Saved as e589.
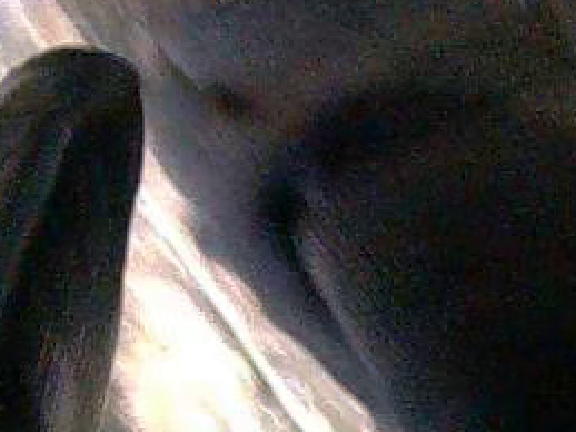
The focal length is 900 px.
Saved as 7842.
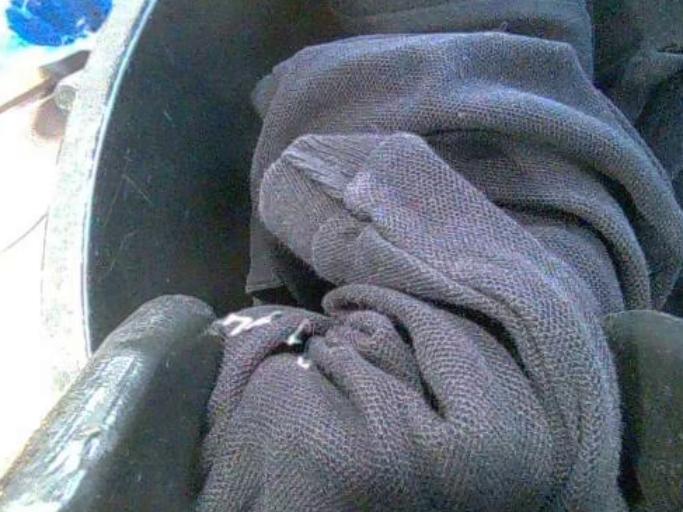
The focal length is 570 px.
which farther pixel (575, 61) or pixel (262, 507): pixel (575, 61)
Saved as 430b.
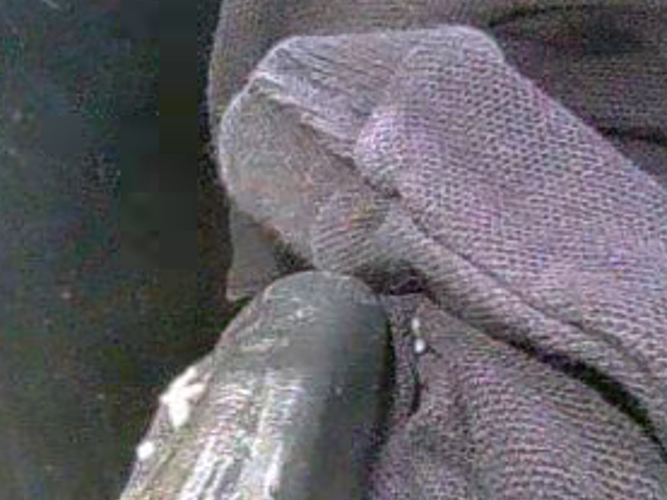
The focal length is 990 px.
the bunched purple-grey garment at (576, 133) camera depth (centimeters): 10
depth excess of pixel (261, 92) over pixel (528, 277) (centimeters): 4
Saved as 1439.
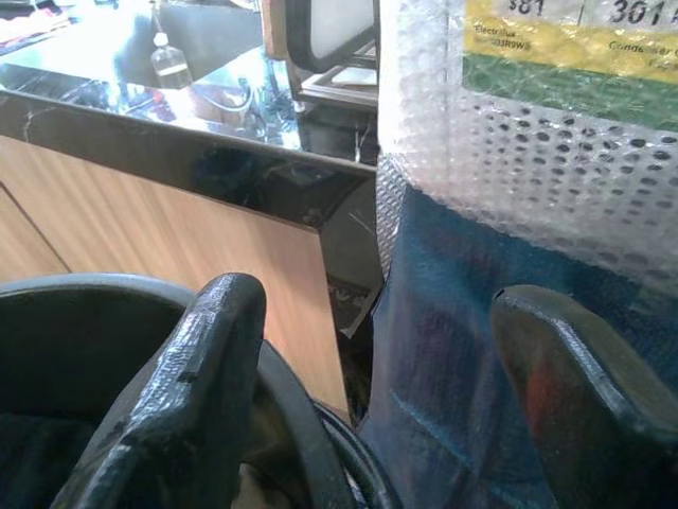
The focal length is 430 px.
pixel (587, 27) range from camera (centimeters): 12
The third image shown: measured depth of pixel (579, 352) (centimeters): 8
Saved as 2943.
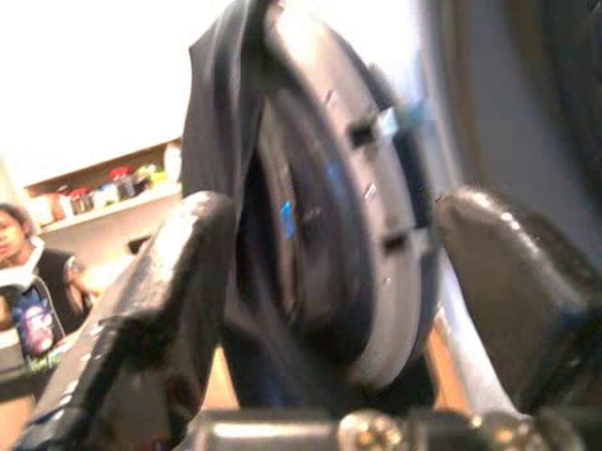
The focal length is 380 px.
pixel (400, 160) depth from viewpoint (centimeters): 28
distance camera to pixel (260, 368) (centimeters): 37
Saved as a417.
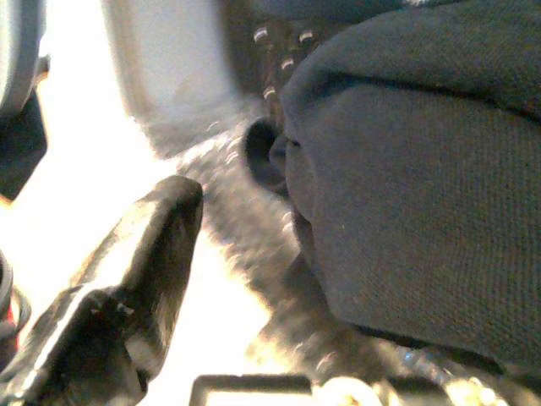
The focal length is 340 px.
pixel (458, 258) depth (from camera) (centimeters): 6
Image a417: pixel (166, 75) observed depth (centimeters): 23
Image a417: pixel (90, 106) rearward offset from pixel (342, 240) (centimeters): 16
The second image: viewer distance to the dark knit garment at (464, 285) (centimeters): 8
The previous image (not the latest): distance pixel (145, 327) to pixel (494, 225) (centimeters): 7
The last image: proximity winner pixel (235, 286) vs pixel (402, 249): pixel (402, 249)
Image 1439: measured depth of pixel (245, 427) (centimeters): 8
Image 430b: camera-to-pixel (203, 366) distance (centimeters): 9
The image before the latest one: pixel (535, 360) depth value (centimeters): 7
